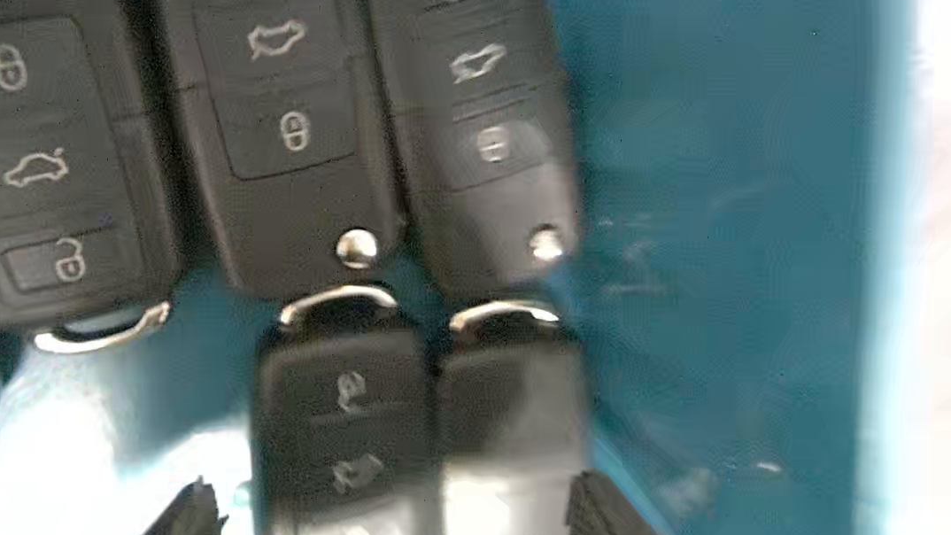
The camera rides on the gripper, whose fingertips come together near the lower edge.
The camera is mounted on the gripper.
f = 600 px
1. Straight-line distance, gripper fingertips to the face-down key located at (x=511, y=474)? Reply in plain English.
The face-down key located at (x=511, y=474) is located 2.4 centimetres from the end effector's fingertips.
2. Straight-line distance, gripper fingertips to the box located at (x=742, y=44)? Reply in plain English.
The box located at (x=742, y=44) is located 8.3 centimetres from the end effector's fingertips.
